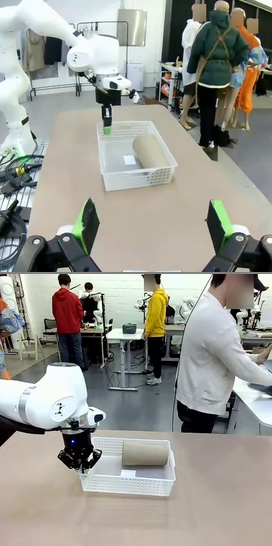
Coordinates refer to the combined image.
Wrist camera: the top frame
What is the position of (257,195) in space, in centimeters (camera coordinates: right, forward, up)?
(109.3, 158.8, -53.8)

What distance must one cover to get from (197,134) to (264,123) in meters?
1.327

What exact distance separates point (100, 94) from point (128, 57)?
3438mm

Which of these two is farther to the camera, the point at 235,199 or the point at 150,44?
the point at 150,44

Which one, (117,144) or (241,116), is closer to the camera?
(117,144)

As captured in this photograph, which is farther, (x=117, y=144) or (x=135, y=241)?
(x=117, y=144)

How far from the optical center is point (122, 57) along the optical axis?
3.769m

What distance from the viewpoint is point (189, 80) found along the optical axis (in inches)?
87.16

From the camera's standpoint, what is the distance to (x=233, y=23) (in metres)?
1.676

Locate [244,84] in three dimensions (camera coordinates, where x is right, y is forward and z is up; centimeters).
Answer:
(138.8, 234.0, 68.3)

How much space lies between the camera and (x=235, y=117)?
104.90 inches

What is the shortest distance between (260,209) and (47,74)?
4014 mm

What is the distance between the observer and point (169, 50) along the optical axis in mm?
3752

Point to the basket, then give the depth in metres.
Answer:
[138,176], 0.539 metres

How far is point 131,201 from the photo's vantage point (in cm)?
52.4

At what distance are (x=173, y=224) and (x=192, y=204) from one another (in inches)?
3.52

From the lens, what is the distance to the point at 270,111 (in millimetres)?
3354

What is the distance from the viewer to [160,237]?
0.425 meters
